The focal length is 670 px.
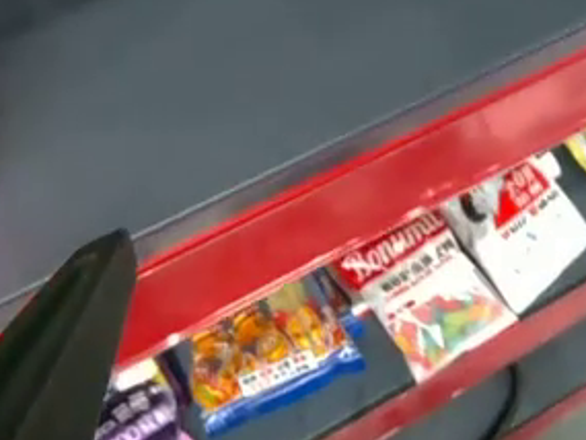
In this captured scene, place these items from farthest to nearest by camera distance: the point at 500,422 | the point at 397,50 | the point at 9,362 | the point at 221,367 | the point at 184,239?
the point at 500,422 > the point at 221,367 > the point at 397,50 > the point at 184,239 > the point at 9,362

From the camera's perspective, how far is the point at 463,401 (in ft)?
3.42

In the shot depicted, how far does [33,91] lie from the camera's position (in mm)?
320

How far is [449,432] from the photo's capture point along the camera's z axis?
102.2cm

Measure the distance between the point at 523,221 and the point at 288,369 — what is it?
0.29 m

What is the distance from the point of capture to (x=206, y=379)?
0.63 metres

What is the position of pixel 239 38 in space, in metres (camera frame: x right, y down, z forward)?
(-0.025, -0.085, 0.328)

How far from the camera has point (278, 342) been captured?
640 millimetres

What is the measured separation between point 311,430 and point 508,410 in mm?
528

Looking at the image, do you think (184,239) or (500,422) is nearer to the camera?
(184,239)

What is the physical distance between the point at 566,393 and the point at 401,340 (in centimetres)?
54.7

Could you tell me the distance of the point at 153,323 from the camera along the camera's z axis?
27.2cm

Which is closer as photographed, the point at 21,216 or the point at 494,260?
the point at 21,216

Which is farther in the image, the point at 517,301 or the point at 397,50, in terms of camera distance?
the point at 517,301

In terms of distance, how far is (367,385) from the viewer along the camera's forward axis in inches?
25.43

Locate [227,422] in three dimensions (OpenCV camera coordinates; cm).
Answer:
(-6.2, 19.0, 62.2)

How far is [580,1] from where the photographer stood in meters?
0.32

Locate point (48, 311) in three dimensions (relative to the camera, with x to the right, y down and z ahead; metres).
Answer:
(-0.036, 0.014, 0.100)

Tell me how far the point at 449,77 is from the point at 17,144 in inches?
7.51

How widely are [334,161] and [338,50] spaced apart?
0.212 feet

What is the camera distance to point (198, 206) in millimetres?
275

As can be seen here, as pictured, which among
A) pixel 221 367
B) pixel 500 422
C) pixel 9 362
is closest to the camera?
pixel 9 362

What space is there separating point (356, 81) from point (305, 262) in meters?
0.09
